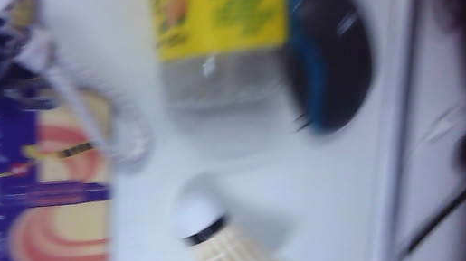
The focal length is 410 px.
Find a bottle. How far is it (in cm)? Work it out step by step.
Position in the image: (219, 11)
Edges: (156, 37), (286, 24)
Apparent size = √((286 − 156)² + (37 − 24)²) = 131 px
True size ≈ 6.1 cm
Depth = focal length × true size ÷ apparent size = 410 × 6.1 ÷ 131 = 19.1 cm
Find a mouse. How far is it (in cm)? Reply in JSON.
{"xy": [328, 57], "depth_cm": 23.5}
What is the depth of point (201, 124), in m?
0.24
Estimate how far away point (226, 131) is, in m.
0.25
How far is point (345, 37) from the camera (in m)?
0.23
